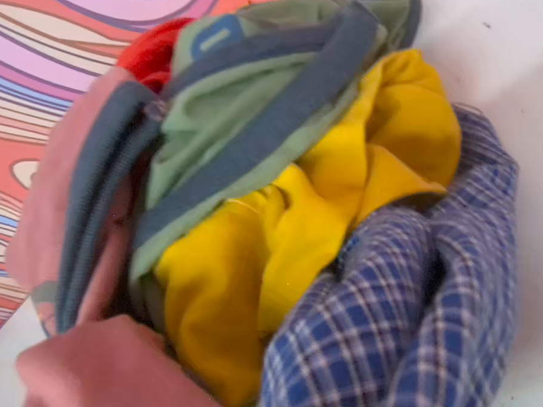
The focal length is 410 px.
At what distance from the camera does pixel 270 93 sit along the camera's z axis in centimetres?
17.5

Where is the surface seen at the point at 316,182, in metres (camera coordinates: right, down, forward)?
(0.019, -0.008, 0.164)

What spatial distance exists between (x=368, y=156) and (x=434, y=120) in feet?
0.127

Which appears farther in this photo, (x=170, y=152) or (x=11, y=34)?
(x=11, y=34)

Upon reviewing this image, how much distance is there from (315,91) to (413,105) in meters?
0.043

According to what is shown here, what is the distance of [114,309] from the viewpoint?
0.647 feet

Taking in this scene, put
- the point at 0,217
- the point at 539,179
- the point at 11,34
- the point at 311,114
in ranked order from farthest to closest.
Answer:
1. the point at 0,217
2. the point at 11,34
3. the point at 539,179
4. the point at 311,114

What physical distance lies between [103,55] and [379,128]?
38.6 centimetres

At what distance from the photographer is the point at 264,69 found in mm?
176

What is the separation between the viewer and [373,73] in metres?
0.176

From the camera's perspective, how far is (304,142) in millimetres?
165

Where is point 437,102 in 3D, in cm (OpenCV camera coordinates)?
(7.2, -4.1, 17.3)

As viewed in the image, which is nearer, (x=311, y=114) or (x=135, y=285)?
(x=311, y=114)

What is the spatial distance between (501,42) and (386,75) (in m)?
0.102

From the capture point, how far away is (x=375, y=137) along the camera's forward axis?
0.573 feet

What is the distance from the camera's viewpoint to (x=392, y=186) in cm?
15.2

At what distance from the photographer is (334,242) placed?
14.7 cm

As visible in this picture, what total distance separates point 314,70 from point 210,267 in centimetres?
8.7

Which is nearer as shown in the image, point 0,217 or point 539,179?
point 539,179

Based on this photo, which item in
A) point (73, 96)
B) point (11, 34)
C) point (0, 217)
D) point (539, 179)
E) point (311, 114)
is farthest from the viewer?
point (0, 217)

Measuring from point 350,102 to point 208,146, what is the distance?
0.204 ft

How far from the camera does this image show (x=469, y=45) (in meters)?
0.243

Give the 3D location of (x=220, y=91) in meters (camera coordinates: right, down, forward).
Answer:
(-0.020, -0.043, 0.179)
